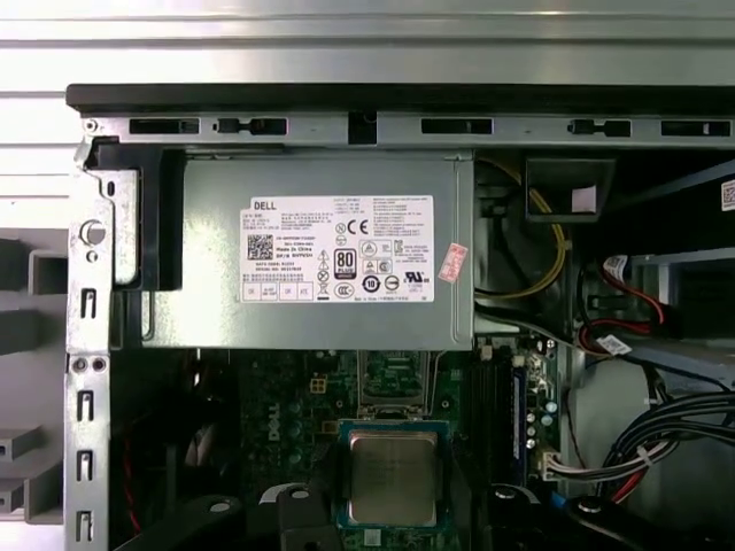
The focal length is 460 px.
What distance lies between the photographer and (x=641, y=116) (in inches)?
6.80

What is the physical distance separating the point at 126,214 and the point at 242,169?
0.047m

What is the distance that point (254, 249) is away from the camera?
7.17 inches

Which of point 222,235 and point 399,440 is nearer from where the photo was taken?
point 399,440

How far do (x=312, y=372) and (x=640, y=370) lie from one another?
0.791 feet

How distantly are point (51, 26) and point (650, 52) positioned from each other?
45.9cm

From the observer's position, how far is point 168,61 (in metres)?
0.343

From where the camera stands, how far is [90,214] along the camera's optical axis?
16.9 centimetres

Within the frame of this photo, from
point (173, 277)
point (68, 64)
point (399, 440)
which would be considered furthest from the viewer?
point (68, 64)

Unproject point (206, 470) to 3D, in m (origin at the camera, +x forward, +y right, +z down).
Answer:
(0.228, -0.082, 0.096)

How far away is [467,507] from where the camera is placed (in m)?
0.115

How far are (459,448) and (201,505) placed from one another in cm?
7.9

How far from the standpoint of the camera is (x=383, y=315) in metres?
0.182

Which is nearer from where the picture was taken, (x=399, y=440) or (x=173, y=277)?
(x=399, y=440)

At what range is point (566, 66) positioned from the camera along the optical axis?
1.120 feet

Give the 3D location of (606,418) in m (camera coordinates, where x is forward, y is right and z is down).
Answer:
(0.333, 0.176, 0.101)

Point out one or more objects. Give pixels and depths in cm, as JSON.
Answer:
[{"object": "cpu", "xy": [393, 475], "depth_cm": 15.4}, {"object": "grey power supply", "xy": [327, 254], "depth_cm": 18.2}]

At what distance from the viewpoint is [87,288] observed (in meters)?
0.169
